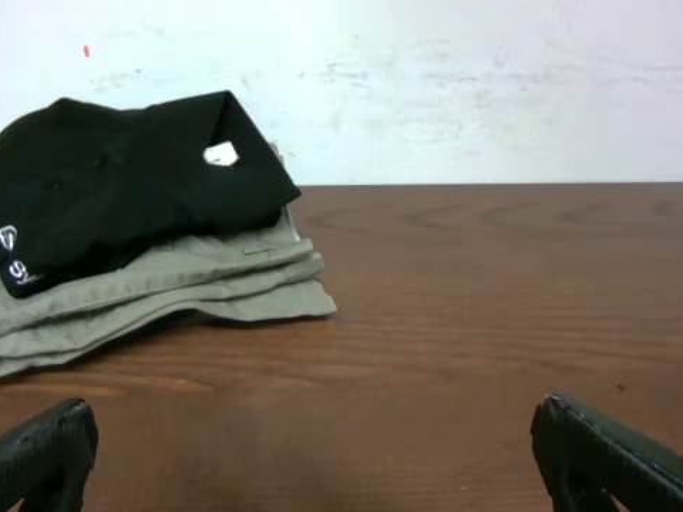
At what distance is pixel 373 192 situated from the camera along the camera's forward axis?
0.604 m

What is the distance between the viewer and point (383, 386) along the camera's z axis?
0.323 m

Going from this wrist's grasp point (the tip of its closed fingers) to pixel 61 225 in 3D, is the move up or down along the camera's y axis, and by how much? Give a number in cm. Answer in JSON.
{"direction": "up", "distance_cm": 5.5}

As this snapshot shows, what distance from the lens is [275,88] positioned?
1.791ft

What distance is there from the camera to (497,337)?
37.3 cm

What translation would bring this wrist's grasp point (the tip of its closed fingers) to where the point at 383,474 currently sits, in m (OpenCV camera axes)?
(0.030, 0.092, 0.171)

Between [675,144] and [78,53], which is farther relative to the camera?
[675,144]

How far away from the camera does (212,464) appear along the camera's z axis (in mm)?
263

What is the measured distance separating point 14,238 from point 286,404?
21.6 cm

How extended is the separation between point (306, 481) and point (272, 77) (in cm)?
44.3

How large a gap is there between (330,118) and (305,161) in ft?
0.208

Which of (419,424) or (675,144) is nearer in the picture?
(419,424)

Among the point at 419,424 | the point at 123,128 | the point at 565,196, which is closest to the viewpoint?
the point at 419,424

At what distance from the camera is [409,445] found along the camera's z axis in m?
0.283

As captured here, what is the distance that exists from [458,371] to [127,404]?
0.754 feet

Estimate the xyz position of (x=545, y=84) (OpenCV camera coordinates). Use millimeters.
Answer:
(251, -212, 582)

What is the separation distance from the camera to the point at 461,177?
0.634m

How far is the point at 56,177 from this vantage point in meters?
0.330

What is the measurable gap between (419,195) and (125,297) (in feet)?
1.322

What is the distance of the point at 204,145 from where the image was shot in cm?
38.8

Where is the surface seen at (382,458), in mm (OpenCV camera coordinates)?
(24, 120, 275)

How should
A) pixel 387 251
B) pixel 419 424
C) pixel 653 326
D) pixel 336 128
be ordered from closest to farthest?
1. pixel 419 424
2. pixel 653 326
3. pixel 387 251
4. pixel 336 128

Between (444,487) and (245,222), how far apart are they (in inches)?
9.24

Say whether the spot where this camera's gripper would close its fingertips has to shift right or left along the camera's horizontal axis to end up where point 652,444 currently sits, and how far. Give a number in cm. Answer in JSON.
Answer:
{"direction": "right", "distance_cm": 5.4}

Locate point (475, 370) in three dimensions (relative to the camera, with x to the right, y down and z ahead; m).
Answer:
(0.097, 0.083, 0.341)

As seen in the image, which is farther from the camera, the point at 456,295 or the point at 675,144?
the point at 675,144

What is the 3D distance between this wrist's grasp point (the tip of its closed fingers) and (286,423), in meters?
0.210
